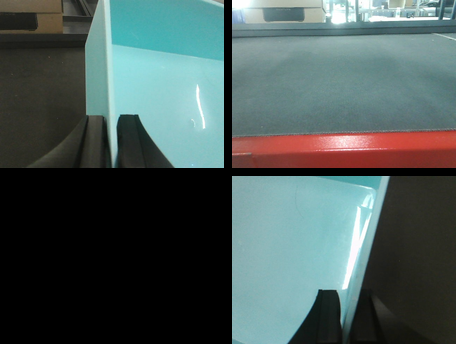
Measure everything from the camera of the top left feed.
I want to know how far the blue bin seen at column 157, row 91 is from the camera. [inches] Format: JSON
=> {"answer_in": 9.0}
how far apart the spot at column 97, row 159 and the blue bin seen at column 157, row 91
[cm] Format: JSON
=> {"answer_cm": 17.2}
